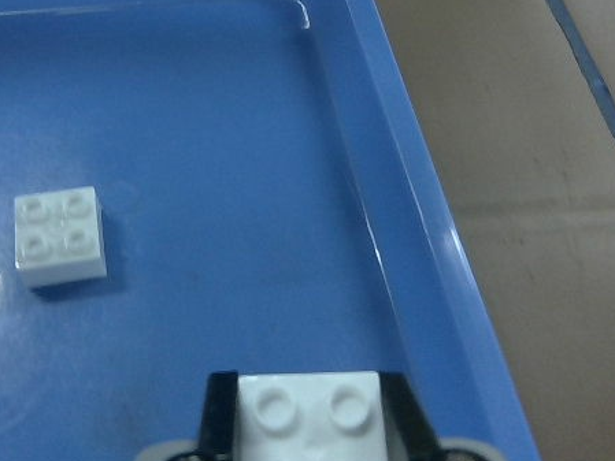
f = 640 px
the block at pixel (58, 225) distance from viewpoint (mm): 254
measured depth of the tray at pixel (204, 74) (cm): 32.3
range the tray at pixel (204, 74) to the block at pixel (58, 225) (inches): 4.4
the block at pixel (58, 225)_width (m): 0.033
